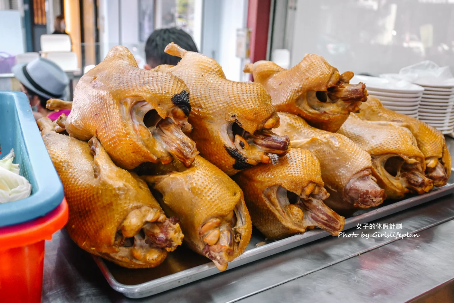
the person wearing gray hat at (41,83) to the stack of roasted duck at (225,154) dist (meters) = 1.66
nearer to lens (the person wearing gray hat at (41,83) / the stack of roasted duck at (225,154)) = stack of roasted duck
